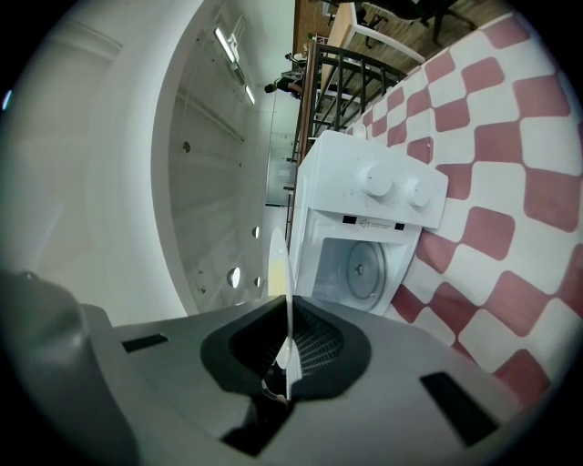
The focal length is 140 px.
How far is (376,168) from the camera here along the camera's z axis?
5.33 inches

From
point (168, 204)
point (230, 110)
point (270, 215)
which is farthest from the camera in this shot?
point (270, 215)

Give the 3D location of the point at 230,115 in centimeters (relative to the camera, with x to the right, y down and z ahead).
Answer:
(-195.1, -365.3, 340.7)

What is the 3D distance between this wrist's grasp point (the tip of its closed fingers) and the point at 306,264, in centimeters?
12.4

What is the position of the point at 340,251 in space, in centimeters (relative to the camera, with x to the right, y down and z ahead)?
(18.4, 8.4, 51.2)

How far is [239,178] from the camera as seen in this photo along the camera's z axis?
16.696 feet

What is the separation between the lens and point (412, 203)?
0.506ft

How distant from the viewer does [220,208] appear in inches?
173.48

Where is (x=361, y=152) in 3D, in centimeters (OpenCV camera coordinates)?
(8.3, -9.4, 14.4)

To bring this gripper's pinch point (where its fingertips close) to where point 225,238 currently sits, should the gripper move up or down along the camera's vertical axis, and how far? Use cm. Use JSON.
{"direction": "down", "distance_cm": 28.9}

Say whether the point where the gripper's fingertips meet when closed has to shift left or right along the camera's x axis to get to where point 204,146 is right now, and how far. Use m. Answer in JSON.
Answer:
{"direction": "left", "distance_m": 2.264}

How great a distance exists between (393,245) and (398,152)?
0.198 meters

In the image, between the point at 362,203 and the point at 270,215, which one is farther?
the point at 270,215

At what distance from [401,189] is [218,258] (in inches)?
205.17

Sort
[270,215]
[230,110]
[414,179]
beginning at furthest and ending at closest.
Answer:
1. [270,215]
2. [230,110]
3. [414,179]

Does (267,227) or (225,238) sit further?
(267,227)

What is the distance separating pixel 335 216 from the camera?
0.664 feet

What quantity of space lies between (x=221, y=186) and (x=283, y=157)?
2.484m

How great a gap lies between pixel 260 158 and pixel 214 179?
1.890m

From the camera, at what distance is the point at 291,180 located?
17.494 feet

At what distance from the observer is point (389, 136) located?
32.2 centimetres

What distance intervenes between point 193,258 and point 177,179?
1998 mm

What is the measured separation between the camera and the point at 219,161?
3.819 metres

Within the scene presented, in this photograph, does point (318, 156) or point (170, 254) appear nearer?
point (318, 156)

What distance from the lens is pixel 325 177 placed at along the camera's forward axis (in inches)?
6.09

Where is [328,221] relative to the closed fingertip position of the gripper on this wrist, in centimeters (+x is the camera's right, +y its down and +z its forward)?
(6.2, -6.6, 9.8)

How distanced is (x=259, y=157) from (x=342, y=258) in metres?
5.257
